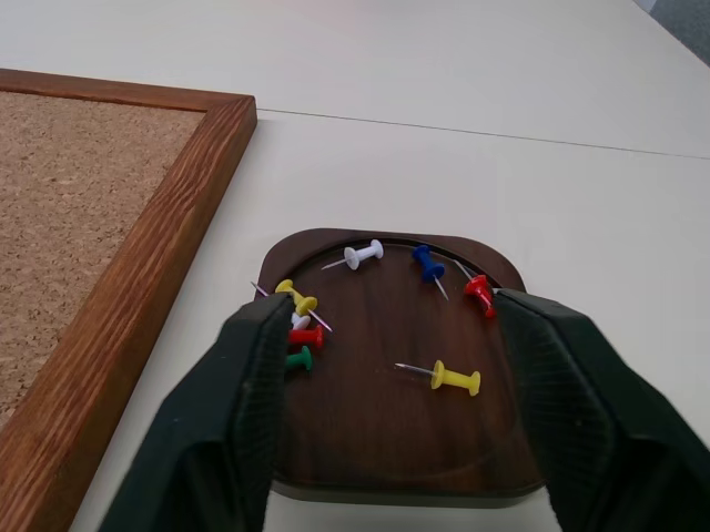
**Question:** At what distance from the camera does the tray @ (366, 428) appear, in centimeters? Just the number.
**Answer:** 12

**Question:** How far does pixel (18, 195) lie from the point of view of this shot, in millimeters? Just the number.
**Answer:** 166

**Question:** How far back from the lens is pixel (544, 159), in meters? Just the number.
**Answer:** 0.23

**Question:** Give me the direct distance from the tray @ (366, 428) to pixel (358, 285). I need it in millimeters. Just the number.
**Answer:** 53

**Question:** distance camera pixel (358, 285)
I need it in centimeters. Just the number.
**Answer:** 16

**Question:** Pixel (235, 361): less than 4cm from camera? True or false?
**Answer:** False

